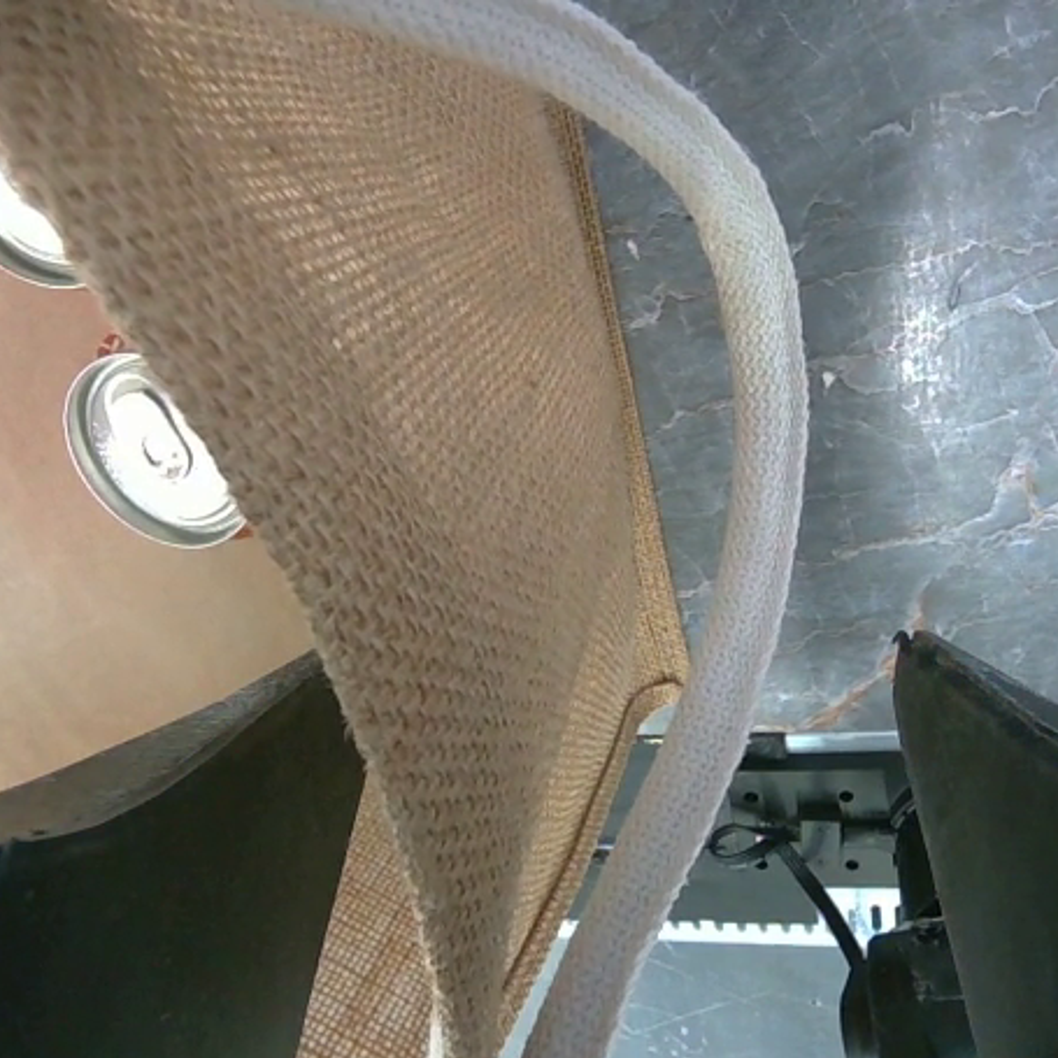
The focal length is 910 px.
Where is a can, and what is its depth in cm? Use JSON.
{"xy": [140, 459], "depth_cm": 23.3}
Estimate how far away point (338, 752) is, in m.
0.129
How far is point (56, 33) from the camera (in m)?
0.067
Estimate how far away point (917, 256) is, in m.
0.286
